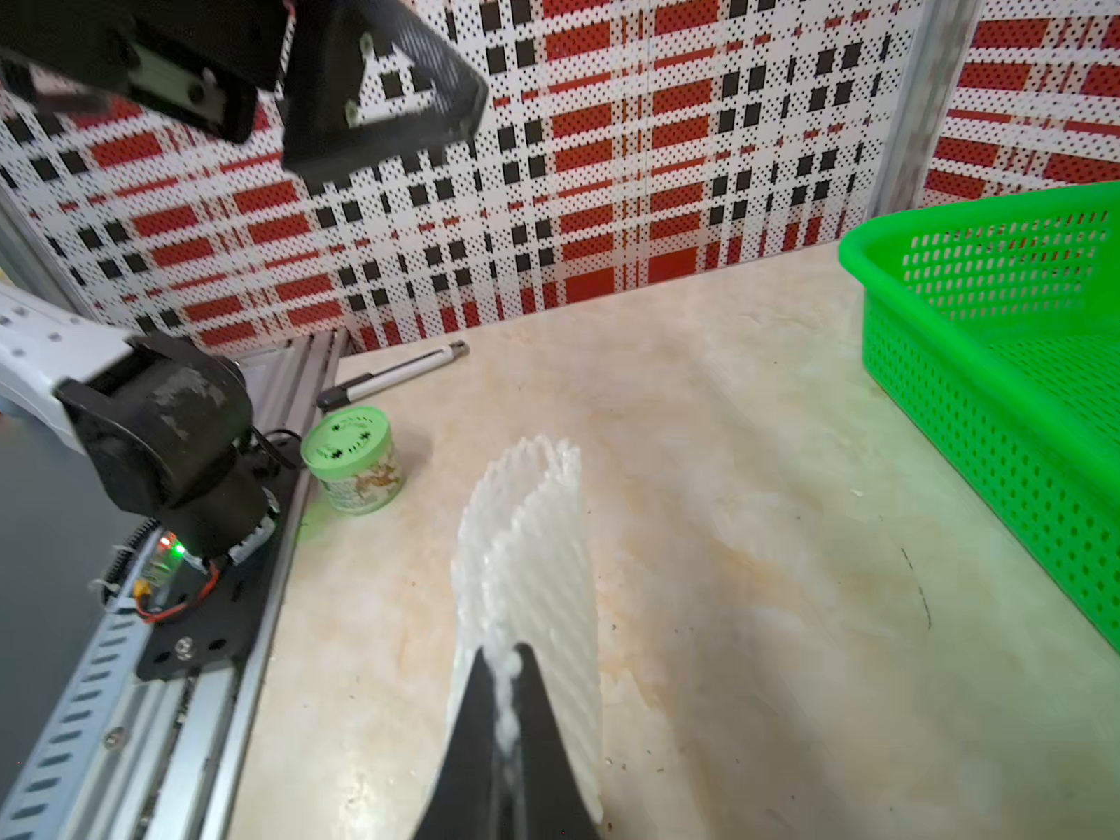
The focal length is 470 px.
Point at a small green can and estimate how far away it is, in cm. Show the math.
Location: (348, 453)
Edge pixels: (336, 412), (369, 512)
Apparent span = sqrt((369 - 336)^2 + (512 - 412)^2) = 105 px
True span: about 7.9 cm
Depth = focal length * true span / apparent span = 470 * 7.9 / 105 = 35.4 cm
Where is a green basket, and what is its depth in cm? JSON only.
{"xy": [1011, 290], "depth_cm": 37.5}
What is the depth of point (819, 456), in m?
0.332
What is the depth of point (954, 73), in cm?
52.7
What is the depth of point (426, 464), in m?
0.398
